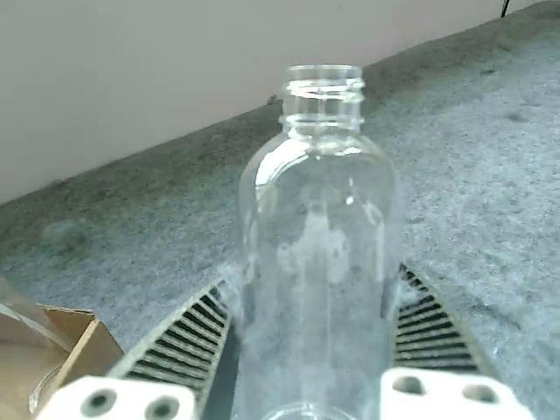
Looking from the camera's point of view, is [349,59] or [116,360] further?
[349,59]

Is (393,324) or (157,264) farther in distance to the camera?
(157,264)

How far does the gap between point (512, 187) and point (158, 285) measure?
0.910ft

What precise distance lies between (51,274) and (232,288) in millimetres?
276

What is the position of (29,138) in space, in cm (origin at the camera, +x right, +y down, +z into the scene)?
(-25.3, -7.1, 40.2)

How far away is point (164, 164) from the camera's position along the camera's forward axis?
427 millimetres

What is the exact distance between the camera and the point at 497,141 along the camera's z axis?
13.88 inches

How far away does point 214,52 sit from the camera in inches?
17.12

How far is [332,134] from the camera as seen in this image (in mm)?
98

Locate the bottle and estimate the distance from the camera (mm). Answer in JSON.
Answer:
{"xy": [319, 236], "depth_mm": 98}

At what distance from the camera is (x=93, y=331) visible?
0.217m

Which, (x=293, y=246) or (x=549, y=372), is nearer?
(x=293, y=246)

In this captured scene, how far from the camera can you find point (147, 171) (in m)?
0.423

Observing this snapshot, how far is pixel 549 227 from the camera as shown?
0.879 feet

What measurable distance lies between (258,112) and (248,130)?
4.2 cm

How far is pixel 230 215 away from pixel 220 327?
238 mm

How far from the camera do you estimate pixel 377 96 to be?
0.457 metres

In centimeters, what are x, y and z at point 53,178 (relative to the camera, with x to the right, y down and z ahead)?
(-24.6, -3.2, 43.3)
